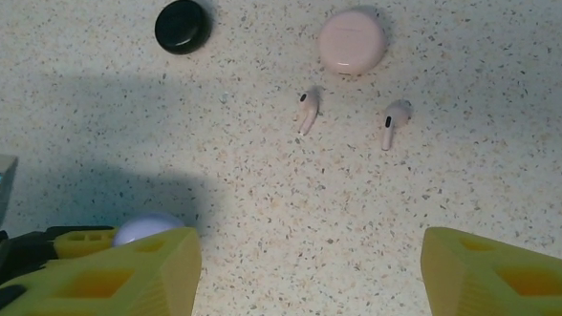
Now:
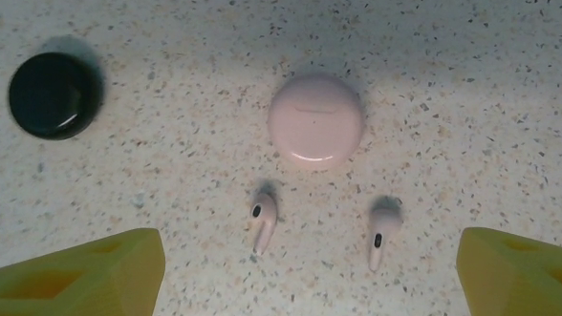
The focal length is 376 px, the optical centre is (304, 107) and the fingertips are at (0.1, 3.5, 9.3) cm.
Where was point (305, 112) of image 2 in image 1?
[341, 30]
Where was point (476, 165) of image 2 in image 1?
[469, 79]
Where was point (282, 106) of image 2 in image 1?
[327, 28]
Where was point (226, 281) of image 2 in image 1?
[276, 156]
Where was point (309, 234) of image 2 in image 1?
[340, 124]
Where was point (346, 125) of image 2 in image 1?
[370, 38]
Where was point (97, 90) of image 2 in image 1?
[207, 26]
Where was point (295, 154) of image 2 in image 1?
[332, 60]
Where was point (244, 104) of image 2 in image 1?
[303, 36]
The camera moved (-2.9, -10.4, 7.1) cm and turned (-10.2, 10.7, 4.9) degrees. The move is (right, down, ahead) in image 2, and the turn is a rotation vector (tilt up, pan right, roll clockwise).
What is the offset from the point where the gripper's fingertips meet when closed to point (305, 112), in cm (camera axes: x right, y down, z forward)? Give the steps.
Match in image 1: (341, 30)
Lens distortion: small
With the camera's turn undone = (341, 30) rotated by (10.2, -10.7, -4.9) degrees = (260, -43)
Shift in y = -43 - 112 = -155 px
Pixels from centre = -43 - 107 = -150 px
Depth = (focal length * move down - pixels from centre * move ahead) / shift = (376 * (-10.4) - (-150) * 7.1) / (-155) = (-3910.4 - (-1065)) / (-155) = -2845.4 / (-155) = 18.4 cm
Right of the camera = (x - centre x) * depth / focal length = (305 - 304) * 18.4 / 376 = 0.0 cm
Down from the camera = (y - centre y) * depth / focal length = (112 - 107) * 18.4 / 376 = 0.2 cm
From the fingertips = (right, down, depth) - fingertips = (0.0, 0.2, 18.4) - (0.1, 3.5, 9.3) = (-0.1, -3.3, 9.1) cm
Between the fingers? no
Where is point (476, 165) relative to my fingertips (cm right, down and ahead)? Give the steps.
Match in image 1: (469, 79)
Lens distortion: small
With the camera's turn undone = (469, 79) rotated by (10.2, -10.7, -4.9) degrees = (389, 3)
Shift in y = 3 - 165 = -162 px
Pixels from centre = 3 - 107 = -104 px
Depth = (focal length * move down - pixels from centre * move ahead) / shift = (376 * (-10.4) - (-104) * 7.1) / (-162) = (-3910.4 - (-738.4)) / (-162) = -3172 / (-162) = 19.6 cm
Right of the camera = (x - centre x) * depth / focal length = (476 - 304) * 19.6 / 376 = 9.0 cm
Down from the camera = (y - centre y) * depth / focal length = (165 - 107) * 19.6 / 376 = 3.0 cm
From the fingertips = (right, down, depth) - fingertips = (9.0, 3.0, 19.6) - (0.1, 3.5, 9.3) = (8.9, -0.5, 10.3) cm
Between the fingers? no
